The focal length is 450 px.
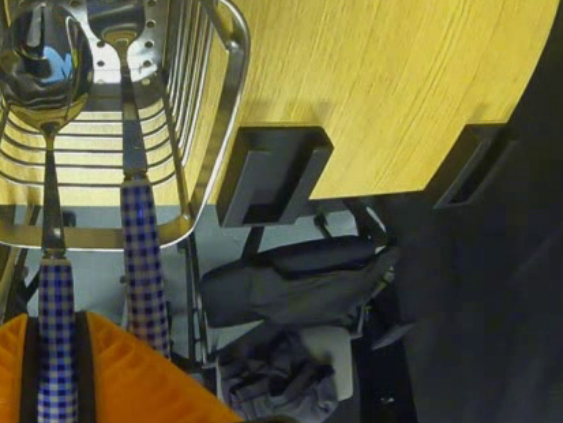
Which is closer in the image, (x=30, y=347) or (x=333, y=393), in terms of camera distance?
(x=30, y=347)

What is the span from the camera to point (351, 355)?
3.571 feet

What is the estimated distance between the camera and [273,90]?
24.1 cm

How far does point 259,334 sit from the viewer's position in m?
1.084

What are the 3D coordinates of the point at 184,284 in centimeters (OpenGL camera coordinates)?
(-28.3, -25.7, -134.9)

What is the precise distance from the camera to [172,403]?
9.6 centimetres

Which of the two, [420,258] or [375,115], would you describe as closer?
[375,115]

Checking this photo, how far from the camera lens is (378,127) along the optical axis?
0.291 metres

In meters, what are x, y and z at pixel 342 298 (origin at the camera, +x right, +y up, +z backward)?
(0.171, -0.244, -1.117)

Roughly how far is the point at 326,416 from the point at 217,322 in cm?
39.3

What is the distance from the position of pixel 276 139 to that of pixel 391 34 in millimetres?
97

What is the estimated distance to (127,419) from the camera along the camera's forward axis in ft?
0.282

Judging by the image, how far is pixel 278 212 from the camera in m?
0.315

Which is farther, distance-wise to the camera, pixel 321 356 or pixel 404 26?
pixel 321 356

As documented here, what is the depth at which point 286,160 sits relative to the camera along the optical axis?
274 mm

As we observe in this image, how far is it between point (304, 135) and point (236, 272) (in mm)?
774

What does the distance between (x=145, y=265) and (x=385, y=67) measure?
193mm

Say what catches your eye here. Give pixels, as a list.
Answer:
- spoon (48, 70)
- wire cutlery holder (214, 45)
- fork (135, 152)
